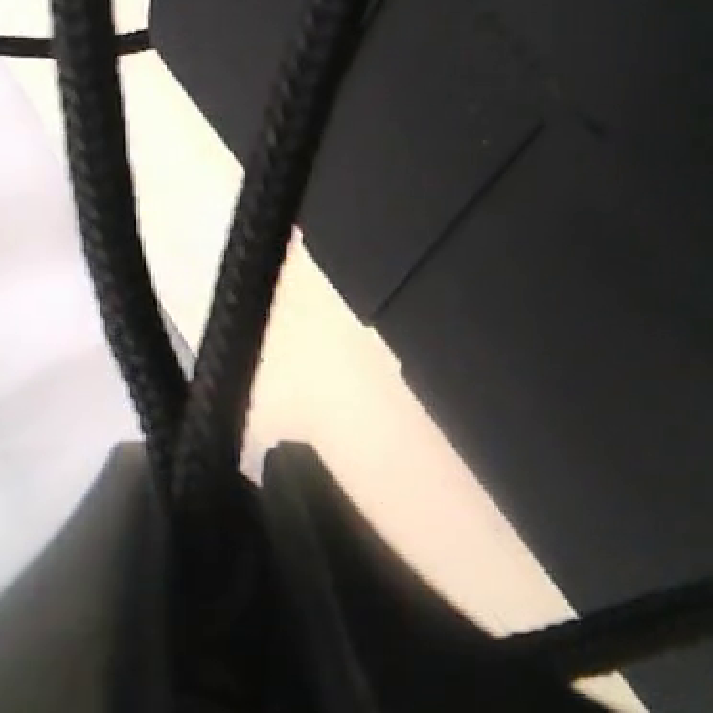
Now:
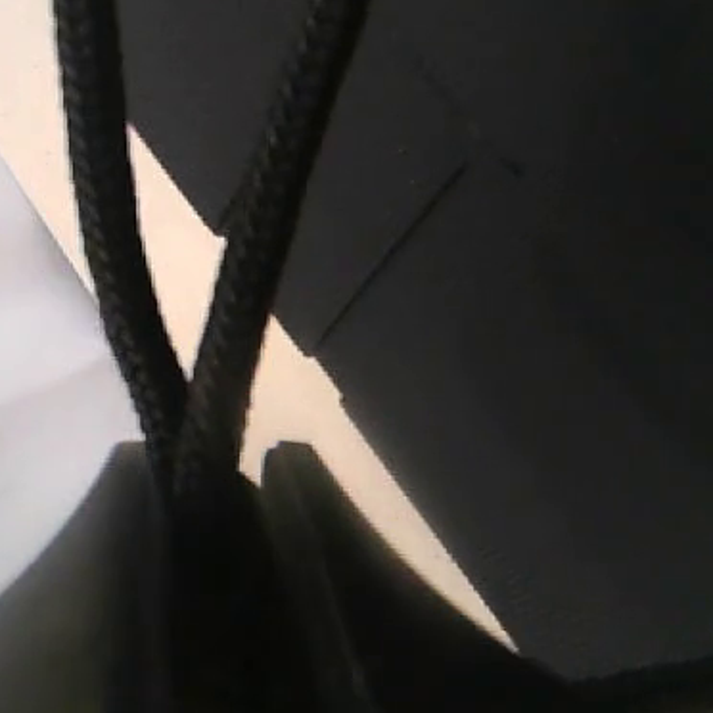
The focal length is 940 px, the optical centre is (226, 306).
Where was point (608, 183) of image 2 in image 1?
[695, 143]
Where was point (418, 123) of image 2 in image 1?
[491, 80]
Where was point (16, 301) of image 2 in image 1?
[57, 264]
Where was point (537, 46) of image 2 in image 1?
out of view
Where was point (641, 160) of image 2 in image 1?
out of view
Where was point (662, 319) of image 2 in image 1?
out of view
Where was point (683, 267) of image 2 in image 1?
out of view
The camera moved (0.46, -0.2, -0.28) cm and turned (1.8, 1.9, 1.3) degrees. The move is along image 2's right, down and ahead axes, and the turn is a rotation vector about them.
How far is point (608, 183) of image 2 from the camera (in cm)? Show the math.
In image 1: (695, 143)
Lens distortion: small
Without the rotation = (695, 143) rotated by (-1.8, -1.9, -1.3) degrees = (651, 166)
Shift in x = 651 - 608 = 43 px
Pixels from centre = 651 - 226 = 425 px
Depth = (focal length * move right - pixels from centre * move ahead) / shift = (940 * 0.46 - 425 * (-0.28)) / 43 = (432.4 - (-119)) / 43 = 551.4 / 43 = 12.8 cm
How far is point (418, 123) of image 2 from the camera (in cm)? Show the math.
In image 1: (491, 80)
Lens distortion: small
Without the rotation = (491, 80) rotated by (-1.8, -1.9, -1.3) degrees = (451, 107)
Shift in x = 451 - 418 = 33 px
Pixels from centre = 451 - 226 = 225 px
Depth = (focal length * move right - pixels from centre * move ahead) / shift = (940 * 0.46 - 225 * (-0.28)) / 33 = (432.4 - (-63)) / 33 = 495.4 / 33 = 15.0 cm
